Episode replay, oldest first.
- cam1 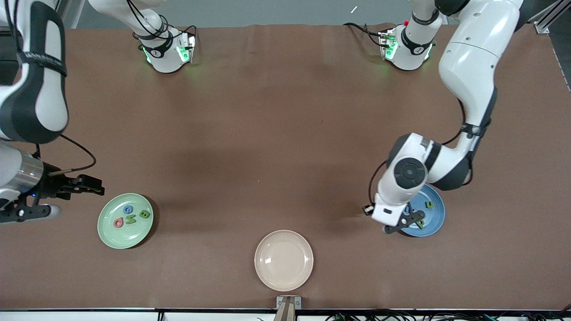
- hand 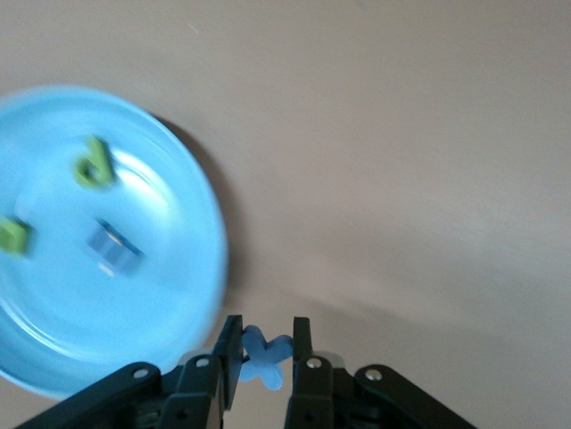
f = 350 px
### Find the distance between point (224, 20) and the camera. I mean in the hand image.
9 inches

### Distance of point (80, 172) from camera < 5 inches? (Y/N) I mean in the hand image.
N

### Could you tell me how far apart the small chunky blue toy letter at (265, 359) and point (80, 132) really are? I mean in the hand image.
8 inches

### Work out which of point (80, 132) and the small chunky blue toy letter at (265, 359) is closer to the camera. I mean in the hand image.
the small chunky blue toy letter at (265, 359)

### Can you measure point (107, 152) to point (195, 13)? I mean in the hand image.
4 inches

